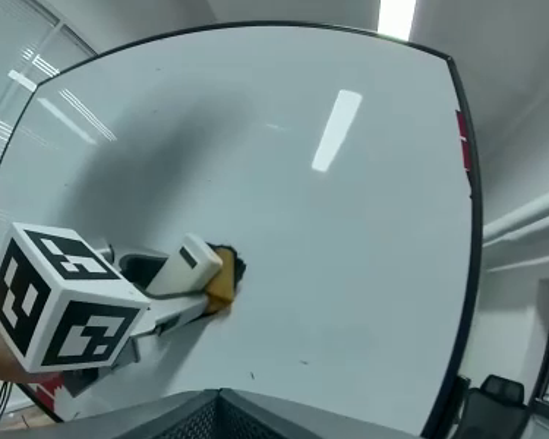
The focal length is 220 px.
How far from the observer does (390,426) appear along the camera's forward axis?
0.630 feet

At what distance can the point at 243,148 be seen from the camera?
12.66 inches

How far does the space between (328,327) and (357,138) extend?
25.6 centimetres

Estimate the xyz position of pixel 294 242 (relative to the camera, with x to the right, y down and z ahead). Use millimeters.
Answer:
(25, 27, 274)

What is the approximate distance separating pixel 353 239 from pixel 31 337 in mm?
306

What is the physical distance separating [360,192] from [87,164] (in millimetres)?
478

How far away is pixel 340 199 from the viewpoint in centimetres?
28.9

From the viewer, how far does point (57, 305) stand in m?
0.065

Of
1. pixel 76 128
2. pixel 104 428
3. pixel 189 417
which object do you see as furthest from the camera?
pixel 76 128

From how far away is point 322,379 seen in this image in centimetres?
21.8

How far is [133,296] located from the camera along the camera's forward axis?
0.360 ft

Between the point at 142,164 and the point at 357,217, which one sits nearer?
the point at 357,217

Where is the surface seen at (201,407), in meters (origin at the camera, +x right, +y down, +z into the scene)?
(-0.028, 0.077, 0.066)

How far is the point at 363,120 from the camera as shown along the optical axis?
1.074 feet

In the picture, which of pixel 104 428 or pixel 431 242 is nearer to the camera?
pixel 104 428

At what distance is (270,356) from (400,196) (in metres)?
0.260

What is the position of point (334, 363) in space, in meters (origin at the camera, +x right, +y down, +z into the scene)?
(0.078, 0.163, 0.224)

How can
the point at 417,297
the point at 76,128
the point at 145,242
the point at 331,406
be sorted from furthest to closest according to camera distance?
the point at 76,128
the point at 145,242
the point at 417,297
the point at 331,406

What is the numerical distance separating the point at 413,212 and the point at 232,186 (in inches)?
9.43

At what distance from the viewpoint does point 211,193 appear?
0.988 ft

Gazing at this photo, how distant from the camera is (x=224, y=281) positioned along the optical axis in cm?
22.7

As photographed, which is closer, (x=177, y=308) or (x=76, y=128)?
(x=177, y=308)

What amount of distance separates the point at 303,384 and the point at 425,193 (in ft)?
0.947
